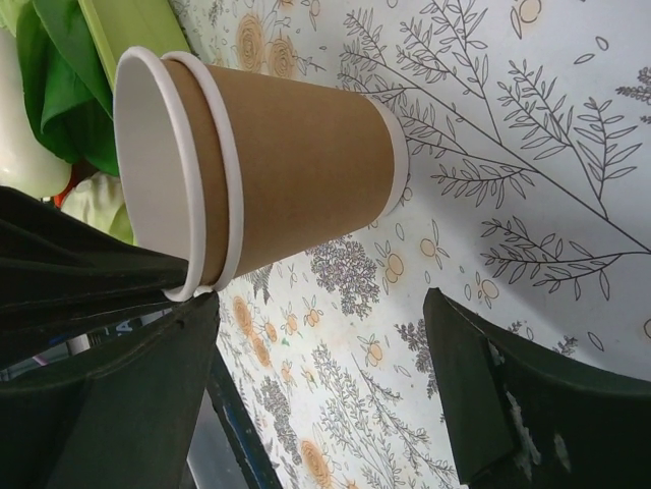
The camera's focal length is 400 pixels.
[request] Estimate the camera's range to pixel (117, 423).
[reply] 7.7 centimeters
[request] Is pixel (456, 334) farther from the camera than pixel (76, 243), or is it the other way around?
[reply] pixel (76, 243)
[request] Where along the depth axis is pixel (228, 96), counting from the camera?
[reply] 12.1 centimeters
